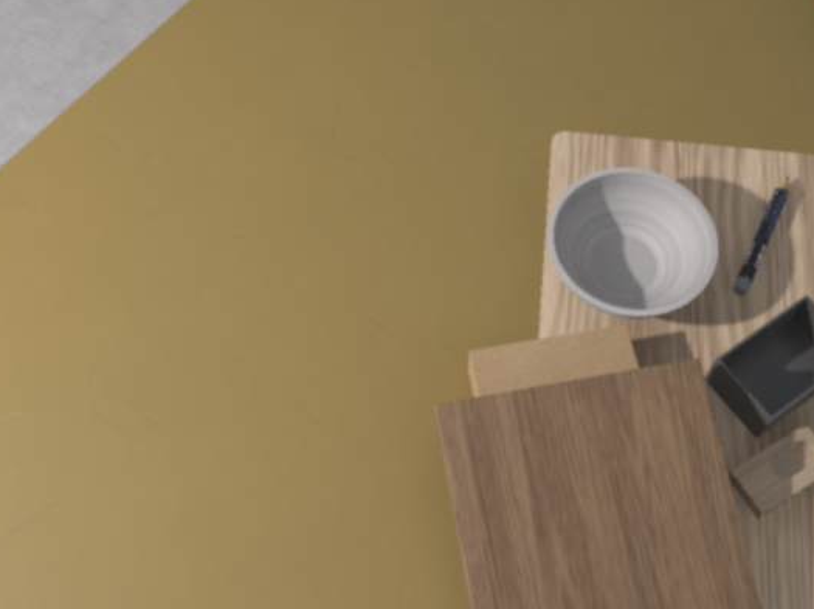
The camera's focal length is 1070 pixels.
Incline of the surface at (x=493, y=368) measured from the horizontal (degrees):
0 degrees
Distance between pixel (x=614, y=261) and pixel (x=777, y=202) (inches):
5.0 inches
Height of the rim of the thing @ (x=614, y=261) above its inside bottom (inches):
1.4 inches
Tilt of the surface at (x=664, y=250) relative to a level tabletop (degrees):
36 degrees
